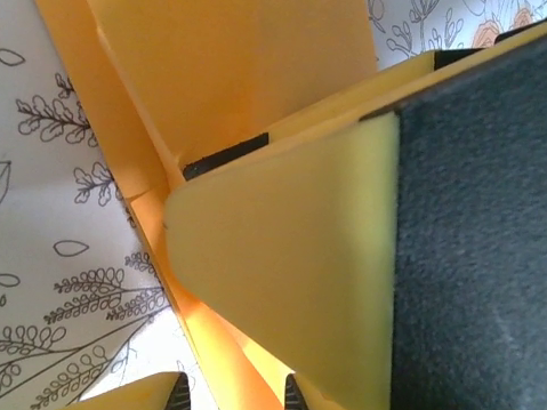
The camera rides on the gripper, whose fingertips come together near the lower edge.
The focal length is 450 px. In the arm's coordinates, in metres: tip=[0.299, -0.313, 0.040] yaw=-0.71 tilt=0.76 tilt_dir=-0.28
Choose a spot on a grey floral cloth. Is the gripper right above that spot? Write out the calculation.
Grey floral cloth: pixel (15, 303)
Where the gripper would land: (176, 354)
Error right in the picture ≈ -0.037 m
Error up in the picture ≈ 0.023 m
Picture right, in the arm's axes = (cos(yaw), sin(yaw)) = (cos(-0.71), sin(-0.71)) = (0.758, -0.652)
Picture up, in the arm's axes = (-sin(yaw), cos(yaw)) = (0.652, 0.758)
Move = error right * picture right + error up * picture up = -0.037 * (0.758, -0.652) + 0.023 * (0.652, 0.758) = (-0.013, 0.042) m
Target = tip + move = (0.299, -0.313) + (-0.013, 0.042) = (0.286, -0.271) m
Distance to move = sqrt((-0.013)^2 + 0.042^2) = 0.044 m
Lined up (within 0.02 m)? 0.044 >= 0.02, so no
